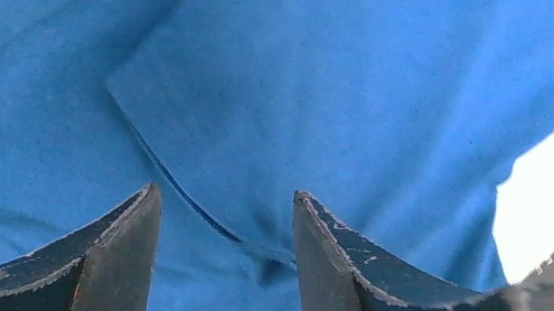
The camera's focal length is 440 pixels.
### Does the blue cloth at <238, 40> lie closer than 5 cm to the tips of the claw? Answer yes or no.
no

